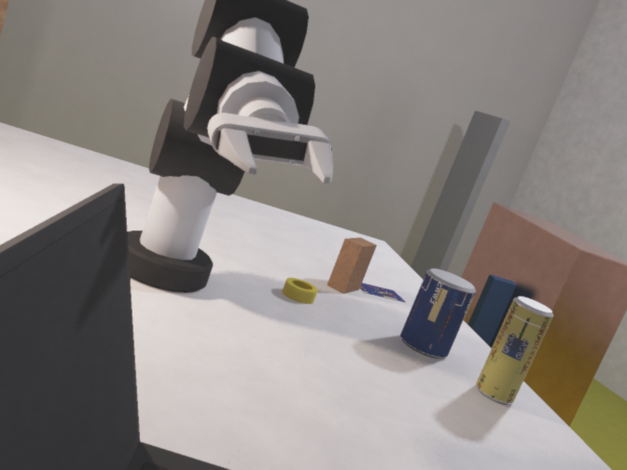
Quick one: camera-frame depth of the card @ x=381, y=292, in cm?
117.6 cm
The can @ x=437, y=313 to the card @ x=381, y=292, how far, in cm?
25.4 cm
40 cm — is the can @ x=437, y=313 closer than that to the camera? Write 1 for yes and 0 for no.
0
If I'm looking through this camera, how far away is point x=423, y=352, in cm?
94.0 cm
